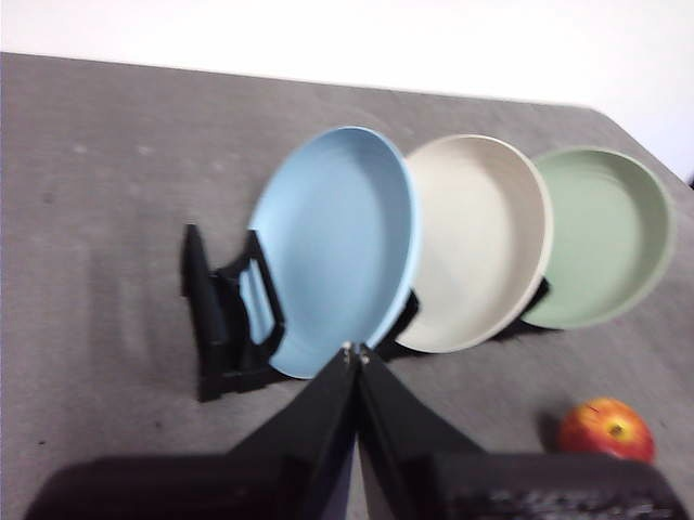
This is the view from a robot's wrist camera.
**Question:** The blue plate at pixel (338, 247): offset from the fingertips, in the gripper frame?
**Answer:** Left by 13 millimeters, down by 60 millimeters, forward by 268 millimeters

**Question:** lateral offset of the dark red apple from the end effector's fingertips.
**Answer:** Right by 205 millimeters

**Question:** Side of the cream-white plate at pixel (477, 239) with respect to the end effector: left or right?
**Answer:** Right

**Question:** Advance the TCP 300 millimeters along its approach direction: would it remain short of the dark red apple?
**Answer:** No

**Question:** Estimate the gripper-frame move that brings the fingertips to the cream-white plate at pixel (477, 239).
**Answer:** Right by 111 millimeters, down by 67 millimeters, forward by 311 millimeters

